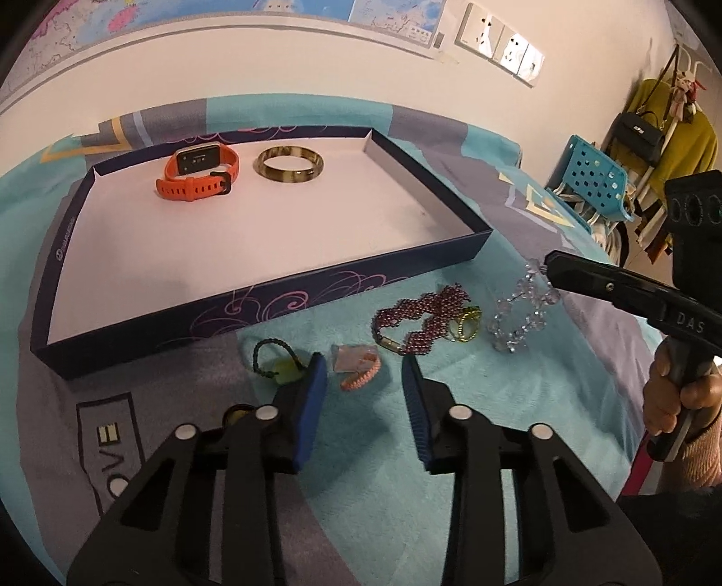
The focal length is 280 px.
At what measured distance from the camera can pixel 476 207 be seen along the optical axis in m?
0.27

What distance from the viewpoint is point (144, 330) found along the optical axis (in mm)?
89

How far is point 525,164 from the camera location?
0.59 metres

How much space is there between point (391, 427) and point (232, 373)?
7.7 centimetres

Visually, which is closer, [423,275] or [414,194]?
[423,275]

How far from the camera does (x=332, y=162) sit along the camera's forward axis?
0.25 m

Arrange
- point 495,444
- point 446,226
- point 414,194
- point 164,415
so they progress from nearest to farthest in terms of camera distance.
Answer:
point 495,444 < point 164,415 < point 446,226 < point 414,194

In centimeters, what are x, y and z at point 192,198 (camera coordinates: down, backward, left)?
(-6.8, -16.8, 12.7)

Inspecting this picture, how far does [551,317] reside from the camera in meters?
0.19

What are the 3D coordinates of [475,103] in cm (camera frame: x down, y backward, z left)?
(-34.3, -39.1, -20.4)

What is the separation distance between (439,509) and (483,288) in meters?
0.15

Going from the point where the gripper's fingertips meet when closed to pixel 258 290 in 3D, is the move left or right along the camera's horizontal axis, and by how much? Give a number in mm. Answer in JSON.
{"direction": "left", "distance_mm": 44}

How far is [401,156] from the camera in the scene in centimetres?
25.1

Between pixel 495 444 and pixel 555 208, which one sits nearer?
pixel 495 444

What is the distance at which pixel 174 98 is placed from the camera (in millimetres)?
206

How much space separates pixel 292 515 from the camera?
81 mm

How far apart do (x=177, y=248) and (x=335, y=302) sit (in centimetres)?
10.7

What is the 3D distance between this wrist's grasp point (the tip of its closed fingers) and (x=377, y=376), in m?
0.01

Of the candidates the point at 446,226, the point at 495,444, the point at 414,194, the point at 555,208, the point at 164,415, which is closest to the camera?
the point at 495,444

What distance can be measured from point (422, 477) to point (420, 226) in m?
0.18

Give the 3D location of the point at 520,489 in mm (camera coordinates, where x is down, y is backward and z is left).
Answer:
(54, -51, -42)

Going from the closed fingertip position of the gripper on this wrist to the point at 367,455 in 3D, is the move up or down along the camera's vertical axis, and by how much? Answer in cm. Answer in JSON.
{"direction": "down", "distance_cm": 3.7}

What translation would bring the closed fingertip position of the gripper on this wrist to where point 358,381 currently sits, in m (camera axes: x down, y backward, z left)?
(0.003, 0.020, 0.002)

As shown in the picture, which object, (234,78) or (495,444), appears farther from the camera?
(234,78)

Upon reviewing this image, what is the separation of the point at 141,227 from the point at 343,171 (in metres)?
0.18

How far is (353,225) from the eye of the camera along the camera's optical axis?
0.20 meters

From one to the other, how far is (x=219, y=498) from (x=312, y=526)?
0.140 feet
